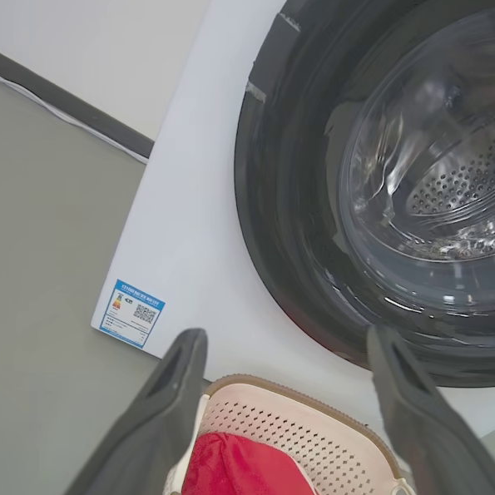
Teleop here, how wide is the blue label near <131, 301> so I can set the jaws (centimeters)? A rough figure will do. About 7 centimeters.
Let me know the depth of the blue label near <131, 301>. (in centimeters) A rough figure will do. About 56 centimeters.
